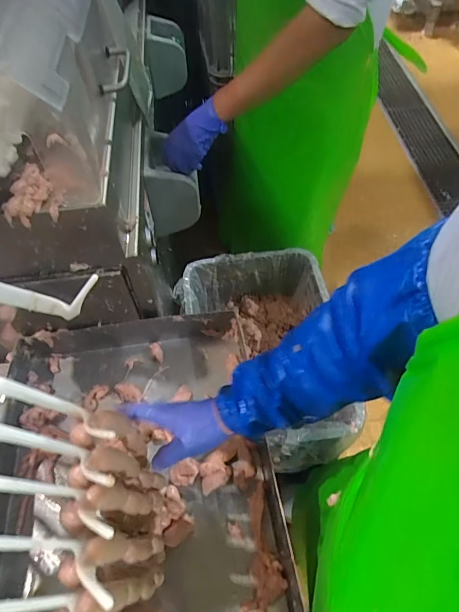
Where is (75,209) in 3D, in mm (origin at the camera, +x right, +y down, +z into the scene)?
(-204, -128, 535)

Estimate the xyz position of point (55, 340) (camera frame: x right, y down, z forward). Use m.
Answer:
(-0.318, 0.062, 0.737)

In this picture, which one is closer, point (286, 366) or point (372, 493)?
point (372, 493)

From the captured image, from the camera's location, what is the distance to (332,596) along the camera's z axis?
29.8 cm

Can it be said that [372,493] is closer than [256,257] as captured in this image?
Yes

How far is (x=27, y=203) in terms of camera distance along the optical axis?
52.0cm

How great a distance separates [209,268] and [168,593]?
75.2 cm

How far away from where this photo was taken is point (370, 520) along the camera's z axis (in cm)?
26.1

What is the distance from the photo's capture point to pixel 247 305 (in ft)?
3.905

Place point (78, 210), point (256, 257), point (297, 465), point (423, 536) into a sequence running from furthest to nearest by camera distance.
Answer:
point (256, 257)
point (297, 465)
point (78, 210)
point (423, 536)

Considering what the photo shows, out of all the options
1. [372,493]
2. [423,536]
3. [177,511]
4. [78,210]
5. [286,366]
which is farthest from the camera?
[177,511]

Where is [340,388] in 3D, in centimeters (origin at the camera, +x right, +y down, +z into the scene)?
(11.8, 8.8, 42.9)

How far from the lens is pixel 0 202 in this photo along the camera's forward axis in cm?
54.1

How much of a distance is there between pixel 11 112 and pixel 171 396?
499mm

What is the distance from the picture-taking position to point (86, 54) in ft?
1.820

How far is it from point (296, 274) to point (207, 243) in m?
0.598

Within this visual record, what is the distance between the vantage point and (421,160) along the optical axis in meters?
2.280

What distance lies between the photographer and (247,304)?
119.2 centimetres

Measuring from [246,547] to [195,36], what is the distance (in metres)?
1.442

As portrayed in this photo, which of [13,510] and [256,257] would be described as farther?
[256,257]

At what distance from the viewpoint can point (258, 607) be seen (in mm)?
548

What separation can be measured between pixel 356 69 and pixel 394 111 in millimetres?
1957

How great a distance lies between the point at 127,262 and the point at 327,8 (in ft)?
1.531
